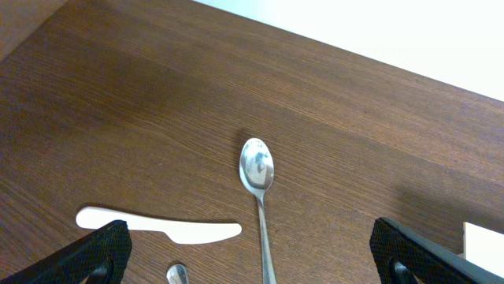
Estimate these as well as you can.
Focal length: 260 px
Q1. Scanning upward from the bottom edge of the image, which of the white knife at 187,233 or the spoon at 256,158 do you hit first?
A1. the white knife

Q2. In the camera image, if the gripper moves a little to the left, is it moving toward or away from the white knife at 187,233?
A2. toward

